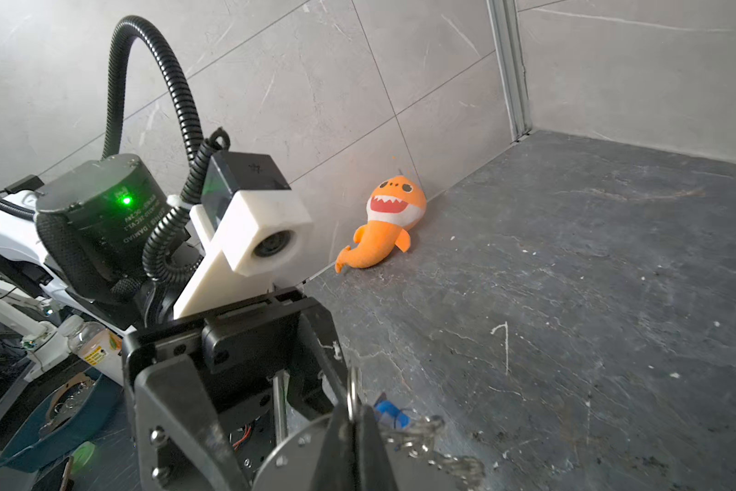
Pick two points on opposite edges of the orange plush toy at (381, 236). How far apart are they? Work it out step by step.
Real size ≈ 18.7 cm
Opposite edges: (365, 267), (411, 181)
Apparent size = √((411 - 365)² + (267 - 181)²) = 98 px
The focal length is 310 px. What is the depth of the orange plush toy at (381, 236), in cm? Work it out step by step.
Depth = focal length × real size / apparent size = 310 × 18.7 / 98 = 59.2 cm
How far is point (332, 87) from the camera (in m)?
0.640
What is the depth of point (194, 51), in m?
0.555
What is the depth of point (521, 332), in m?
0.385
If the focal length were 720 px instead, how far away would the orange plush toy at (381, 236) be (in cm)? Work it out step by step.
Depth = focal length × real size / apparent size = 720 × 18.7 / 98 = 137.4 cm
